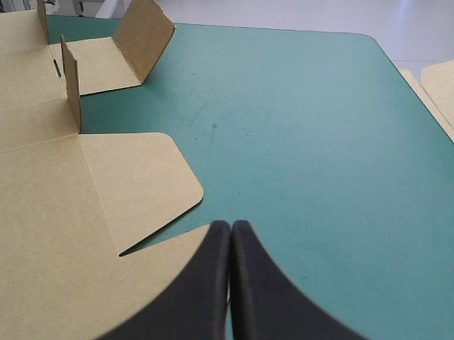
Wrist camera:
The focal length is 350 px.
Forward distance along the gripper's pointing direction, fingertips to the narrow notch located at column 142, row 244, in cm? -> roughly 16.0 cm
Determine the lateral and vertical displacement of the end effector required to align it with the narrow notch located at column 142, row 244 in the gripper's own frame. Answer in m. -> left: 0.076 m; down: 0.113 m
